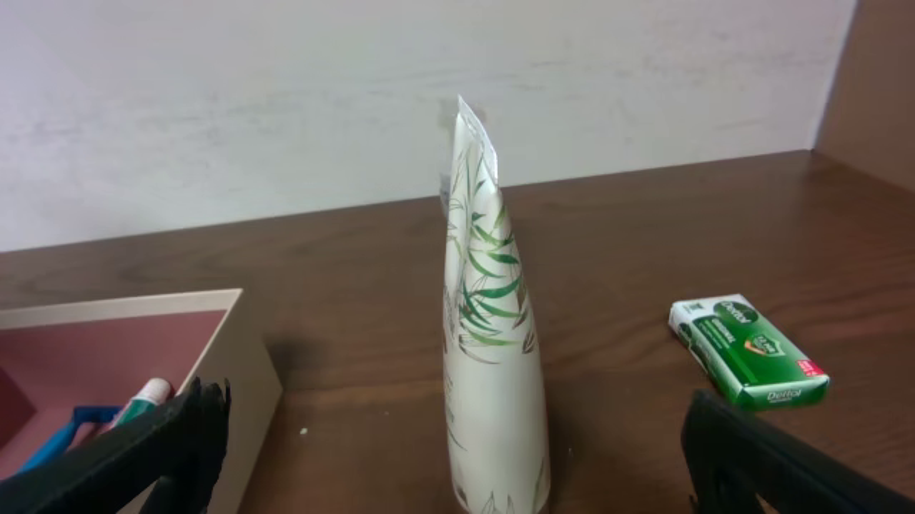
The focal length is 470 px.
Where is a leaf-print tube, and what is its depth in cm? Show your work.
Location: (493, 377)
Edges: (445, 309), (529, 304)
Size in the image = √((529 - 445)² + (309 - 304)²) = 84 px
True size ≈ 3.2 cm
Depth = focal length × true size / size in the image = 470 × 3.2 / 84 = 17.9 cm
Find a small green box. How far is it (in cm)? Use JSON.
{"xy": [764, 373], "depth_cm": 27.4}
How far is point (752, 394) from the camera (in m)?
0.269
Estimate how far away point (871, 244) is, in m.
0.422
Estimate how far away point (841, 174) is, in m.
0.548
